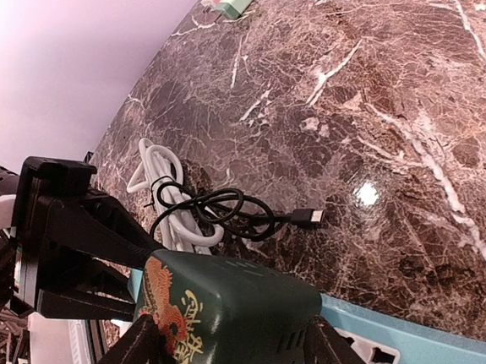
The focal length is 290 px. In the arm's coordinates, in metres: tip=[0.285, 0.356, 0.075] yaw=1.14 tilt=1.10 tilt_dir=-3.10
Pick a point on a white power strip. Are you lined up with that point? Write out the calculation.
White power strip: at (382, 358)
Going straight down, the gripper lands at: (234, 331)
Offset right in the image: about 0.042 m
Offset up in the image: about -0.016 m
Image right, in the arm's axes = (cos(yaw), sin(yaw)) = (cos(1.14), sin(1.14)) = (0.418, 0.909)
Image up, in the arm's axes = (-sin(yaw), cos(yaw)) = (-0.909, 0.418)
Move = offset right * image right + offset up * image up = 0.042 * (0.418, 0.909) + (-0.016) * (-0.909, 0.418) = (0.032, 0.031) m
Target = tip + move = (0.285, 0.356) + (0.032, 0.031) = (0.317, 0.387) m
Distance to move = sqrt(0.032^2 + 0.031^2) = 0.045 m
Lined up (within 0.02 m)? 0.045 >= 0.02, so no
